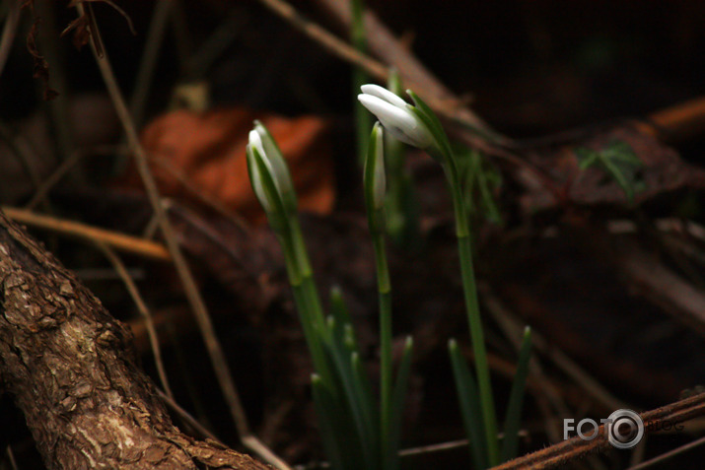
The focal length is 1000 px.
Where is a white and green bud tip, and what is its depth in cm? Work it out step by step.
Position in the image: (270, 176)
Edges: (255, 121), (283, 227)
Size in the image = √((283 − 255)² + (227 − 121)²) = 110 px
Physical size ≈ 2.3 cm
Depth = focal length × physical size ÷ size in the image = 1000 × 2.3 ÷ 110 = 20.9 cm
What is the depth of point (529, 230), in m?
0.28
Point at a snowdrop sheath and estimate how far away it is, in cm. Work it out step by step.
Position in the image: (274, 164)
Edges: (254, 121), (295, 211)
Size in the image = √((295 − 254)² + (211 − 121)²) = 99 px
Physical size ≈ 2.1 cm
Depth = focal length × physical size ÷ size in the image = 1000 × 2.1 ÷ 99 = 21.2 cm
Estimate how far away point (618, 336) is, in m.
0.33
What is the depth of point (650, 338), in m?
0.33
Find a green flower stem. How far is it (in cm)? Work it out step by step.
Position in the image: (473, 312)
Edges: (450, 159), (494, 463)
Size in the image = √((494 − 450)² + (463 − 159)²) = 307 px
Physical size ≈ 6.5 cm
Depth = focal length × physical size ÷ size in the image = 1000 × 6.5 ÷ 307 = 21.2 cm
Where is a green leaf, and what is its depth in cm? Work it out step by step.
Position in the image: (517, 399)
Edges: (506, 460), (528, 327)
Size in the image = √((528 − 506)² + (460 − 327)²) = 135 px
Physical size ≈ 3.0 cm
Depth = focal length × physical size ÷ size in the image = 1000 × 3.0 ÷ 135 = 22.2 cm
